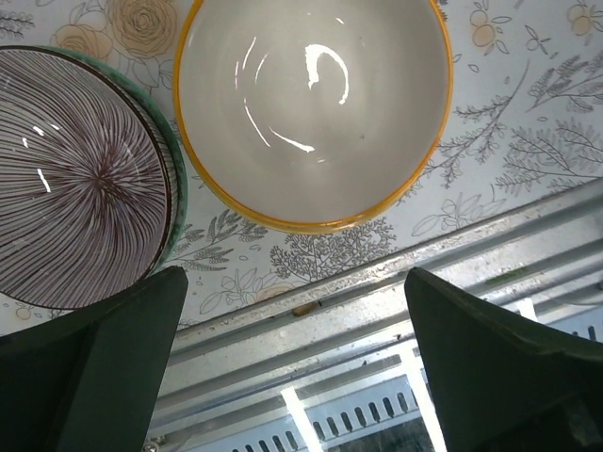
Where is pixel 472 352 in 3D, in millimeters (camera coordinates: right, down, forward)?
(44, 32, 95)

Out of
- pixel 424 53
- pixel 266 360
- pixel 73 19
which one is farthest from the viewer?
pixel 266 360

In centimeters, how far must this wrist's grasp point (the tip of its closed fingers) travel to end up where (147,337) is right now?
5.9

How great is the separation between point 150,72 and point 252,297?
0.495 ft

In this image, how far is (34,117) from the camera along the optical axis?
0.178m

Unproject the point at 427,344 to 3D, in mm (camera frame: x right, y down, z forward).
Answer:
(43, 39, 128)

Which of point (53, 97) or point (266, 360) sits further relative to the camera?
point (266, 360)

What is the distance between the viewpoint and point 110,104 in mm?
173

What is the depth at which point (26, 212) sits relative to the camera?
19.1 centimetres

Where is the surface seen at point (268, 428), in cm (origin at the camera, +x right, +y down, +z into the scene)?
(-2.6, 14.8, 27.1)

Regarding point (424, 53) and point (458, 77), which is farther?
point (458, 77)

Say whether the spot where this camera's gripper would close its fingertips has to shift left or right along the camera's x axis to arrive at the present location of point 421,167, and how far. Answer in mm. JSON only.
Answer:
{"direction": "right", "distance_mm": 56}

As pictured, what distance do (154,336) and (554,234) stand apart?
0.828 feet

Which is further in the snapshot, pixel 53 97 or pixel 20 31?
pixel 20 31

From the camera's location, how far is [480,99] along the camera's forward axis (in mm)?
220

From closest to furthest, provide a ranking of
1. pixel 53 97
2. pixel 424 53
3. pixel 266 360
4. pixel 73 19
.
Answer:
pixel 424 53, pixel 53 97, pixel 73 19, pixel 266 360

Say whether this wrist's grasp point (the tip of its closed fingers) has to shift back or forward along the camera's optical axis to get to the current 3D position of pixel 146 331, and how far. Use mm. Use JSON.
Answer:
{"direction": "back", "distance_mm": 35}

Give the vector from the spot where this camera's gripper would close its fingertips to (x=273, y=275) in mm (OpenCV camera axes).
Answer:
(-16, 10, 93)

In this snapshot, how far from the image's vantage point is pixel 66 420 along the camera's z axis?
0.247ft

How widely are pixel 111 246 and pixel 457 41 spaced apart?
22.8 cm

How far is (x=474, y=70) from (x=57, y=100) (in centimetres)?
22.6

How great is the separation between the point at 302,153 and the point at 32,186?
0.489 ft

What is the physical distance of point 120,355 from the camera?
97 mm

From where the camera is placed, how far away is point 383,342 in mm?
258

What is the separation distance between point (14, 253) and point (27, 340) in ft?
0.446

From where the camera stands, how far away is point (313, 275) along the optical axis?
244 millimetres

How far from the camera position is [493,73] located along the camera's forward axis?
0.711 ft
